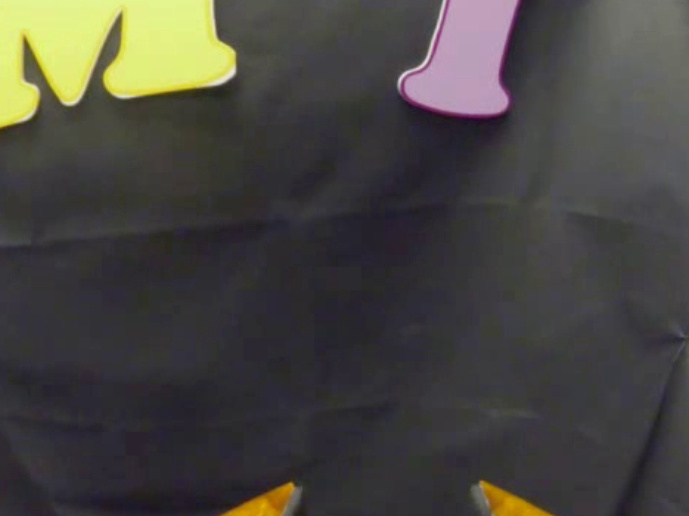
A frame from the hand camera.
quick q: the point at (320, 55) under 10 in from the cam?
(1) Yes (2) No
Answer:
(2)
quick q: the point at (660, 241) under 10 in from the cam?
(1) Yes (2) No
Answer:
(2)
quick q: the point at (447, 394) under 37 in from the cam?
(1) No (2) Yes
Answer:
(2)
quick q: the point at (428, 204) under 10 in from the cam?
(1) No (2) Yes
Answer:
(1)
